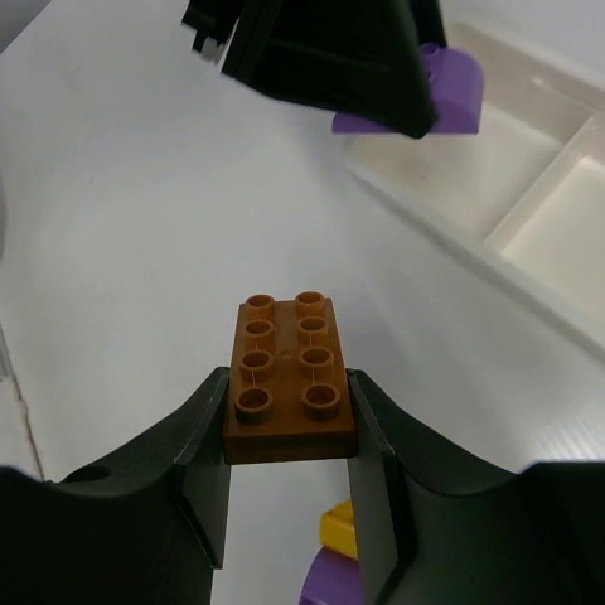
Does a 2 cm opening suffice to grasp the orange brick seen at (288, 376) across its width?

no

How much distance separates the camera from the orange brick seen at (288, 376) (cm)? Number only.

13.2

